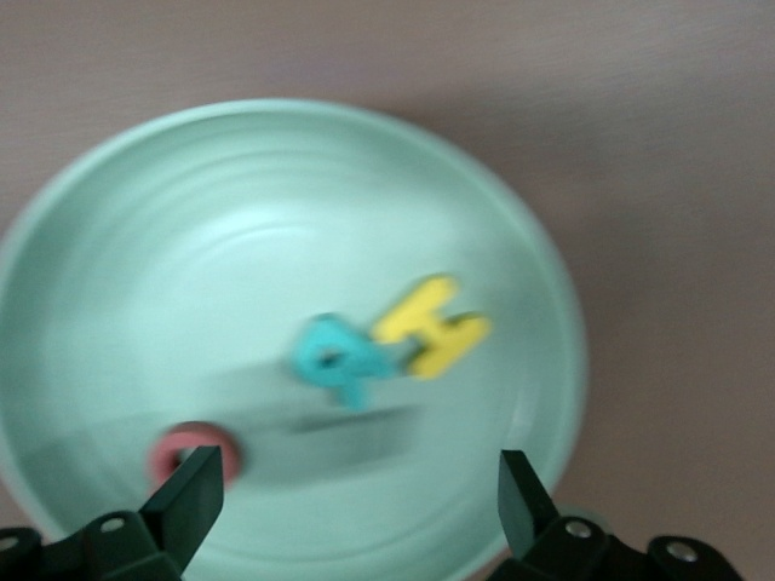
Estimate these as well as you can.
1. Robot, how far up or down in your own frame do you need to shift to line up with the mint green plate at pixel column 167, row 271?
7.0cm up
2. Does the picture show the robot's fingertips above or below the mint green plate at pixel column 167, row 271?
below
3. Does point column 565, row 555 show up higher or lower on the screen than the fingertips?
lower
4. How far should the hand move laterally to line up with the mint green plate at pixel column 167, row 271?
6.8cm left
